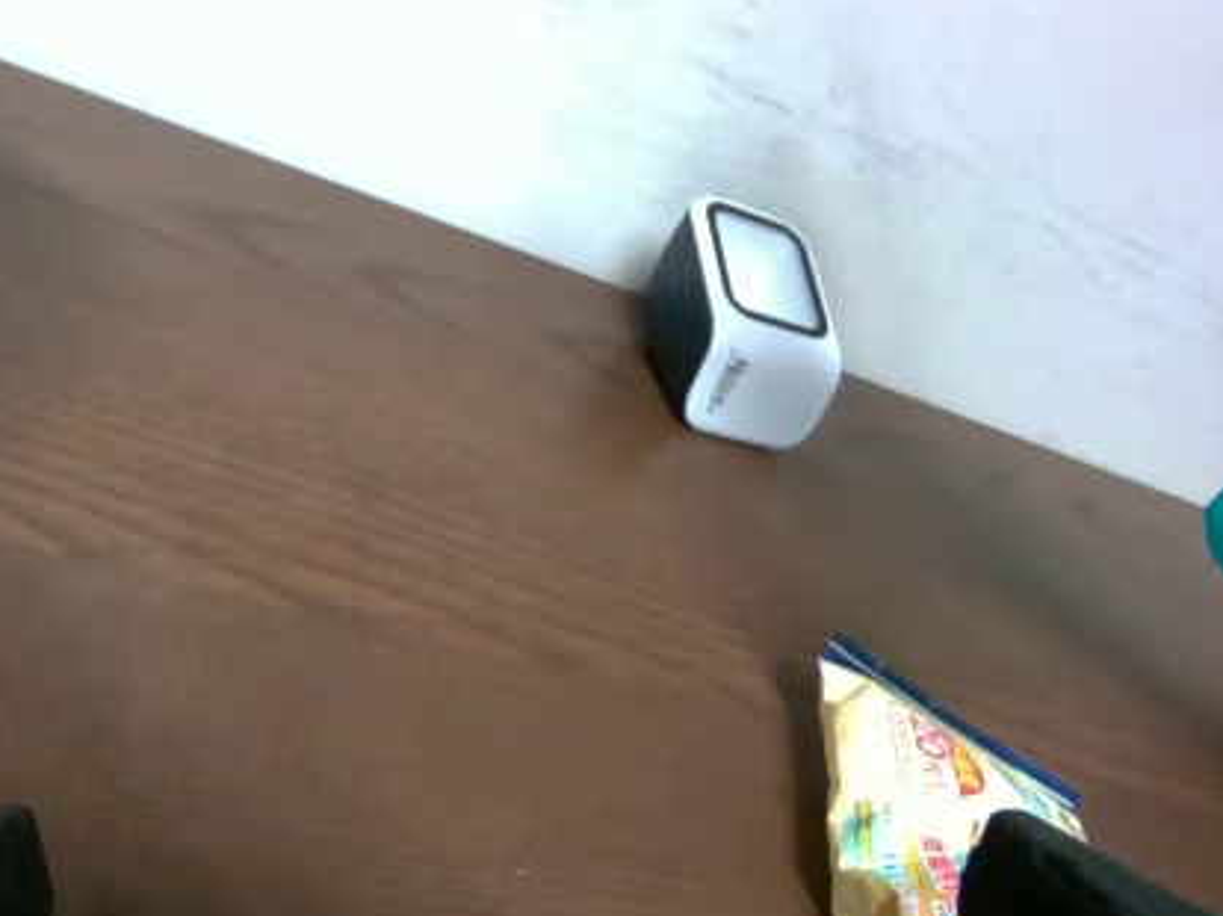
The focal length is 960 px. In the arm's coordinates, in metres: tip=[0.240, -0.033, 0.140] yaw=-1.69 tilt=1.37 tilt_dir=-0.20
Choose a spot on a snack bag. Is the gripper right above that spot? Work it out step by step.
Snack bag: at (923, 775)
Spot straight below the gripper: below the picture
Error right in the picture ≈ 0.202 m
Error up in the picture ≈ 0.146 m
Picture right, in the arm's axes = (cos(yaw), sin(yaw)) = (cos(-1.69), sin(-1.69)) = (-0.119, -0.993)
Picture up, in the arm's axes = (-sin(yaw), cos(yaw)) = (0.993, -0.119)
Move = error right · picture right + error up · picture up = 0.202 · (-0.119, -0.993) + 0.146 · (0.993, -0.119) = (0.121, -0.218) m
New position = tip + move = (0.240, -0.033) + (0.121, -0.218) = (0.361, -0.251) m
Length of the move = √(0.121² + (-0.218)²) = 0.249 m
Lined up (within 0.02 m)? 0.249 ≥ 0.02, so no
